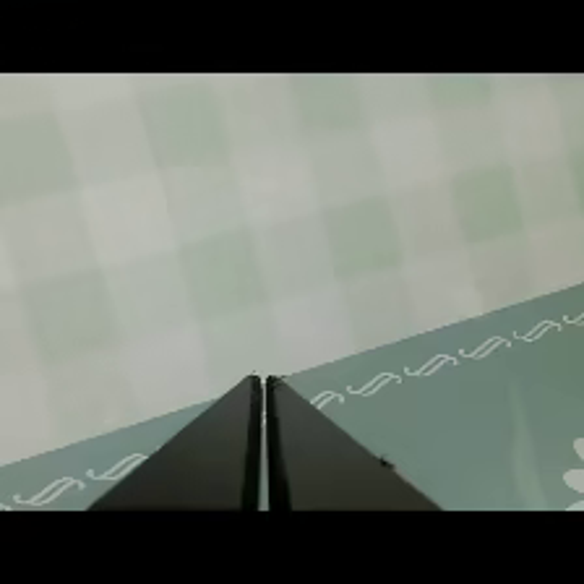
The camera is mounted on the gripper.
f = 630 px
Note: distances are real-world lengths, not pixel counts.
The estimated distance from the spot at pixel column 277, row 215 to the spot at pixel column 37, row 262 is 12.2 cm.
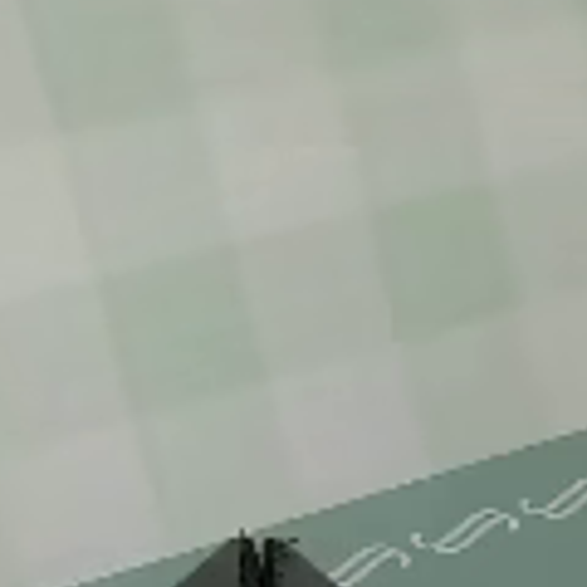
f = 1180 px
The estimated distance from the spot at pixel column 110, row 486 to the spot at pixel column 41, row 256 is 6.4 cm.
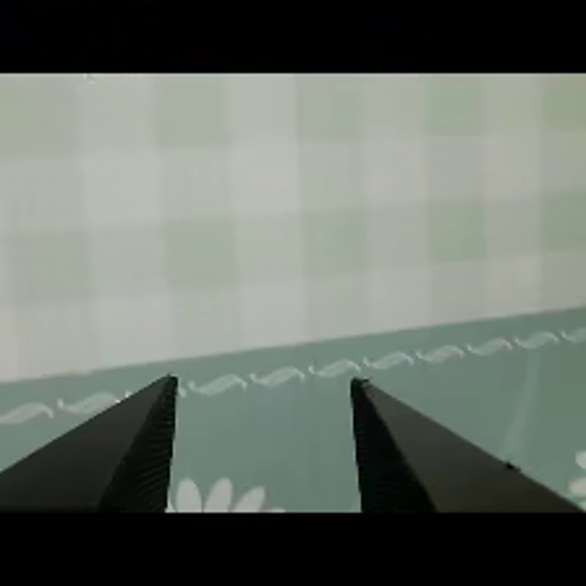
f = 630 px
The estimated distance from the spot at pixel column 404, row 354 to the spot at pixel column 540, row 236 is 11.6 cm.
